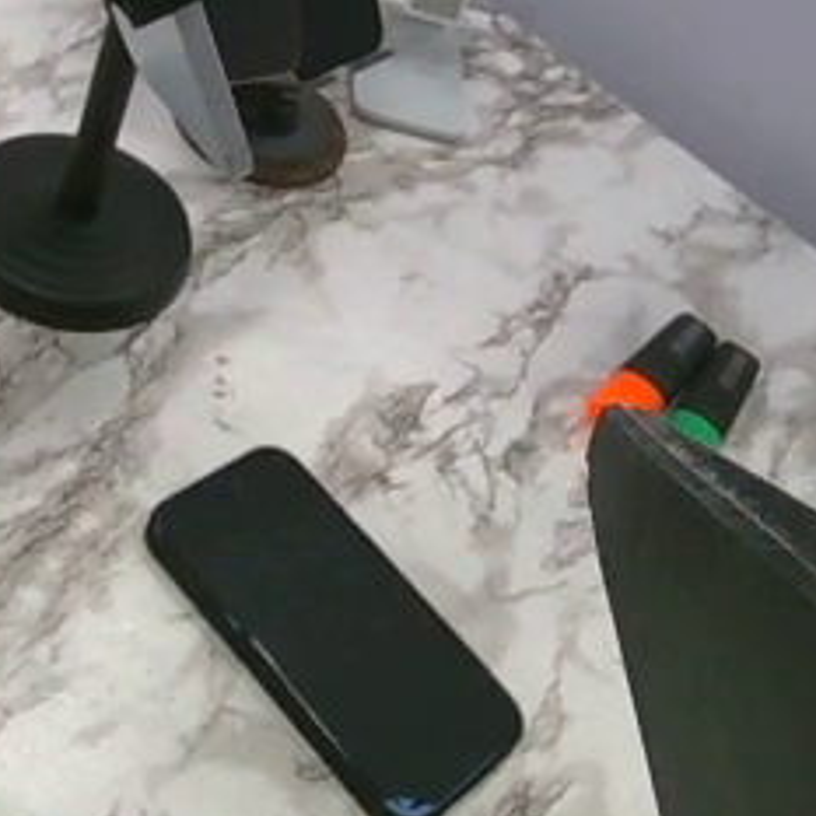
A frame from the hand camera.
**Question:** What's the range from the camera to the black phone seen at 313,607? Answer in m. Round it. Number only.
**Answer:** 0.51

